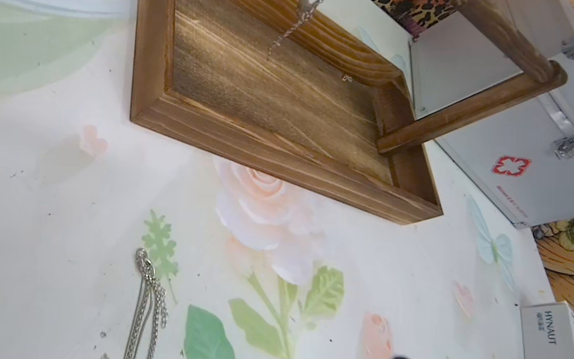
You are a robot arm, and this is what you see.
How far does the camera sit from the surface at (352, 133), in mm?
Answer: 432 mm.
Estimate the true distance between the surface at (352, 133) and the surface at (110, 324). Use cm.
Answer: 30.2 cm.
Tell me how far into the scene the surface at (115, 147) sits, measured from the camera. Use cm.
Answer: 22.0 cm.
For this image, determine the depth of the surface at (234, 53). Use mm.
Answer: 327 mm.
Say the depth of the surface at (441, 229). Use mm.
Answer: 511 mm.
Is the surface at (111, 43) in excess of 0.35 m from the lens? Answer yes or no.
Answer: No.
